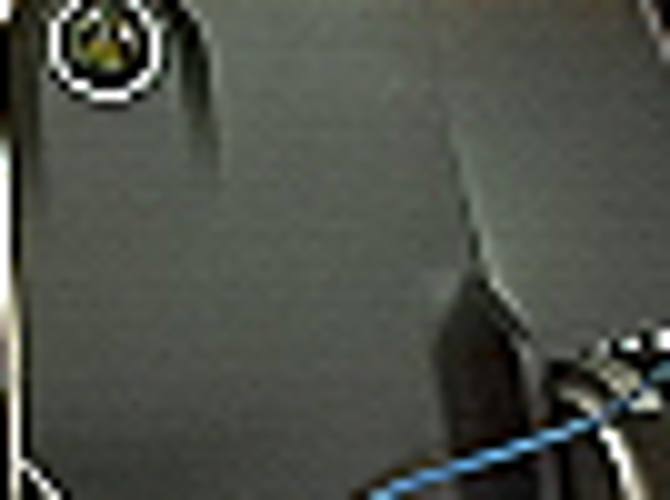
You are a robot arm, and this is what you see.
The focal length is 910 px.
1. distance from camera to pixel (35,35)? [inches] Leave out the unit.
17.3
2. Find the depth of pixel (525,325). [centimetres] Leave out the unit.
47.1
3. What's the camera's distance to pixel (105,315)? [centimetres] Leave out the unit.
41.1
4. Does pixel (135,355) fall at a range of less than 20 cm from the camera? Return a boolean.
false
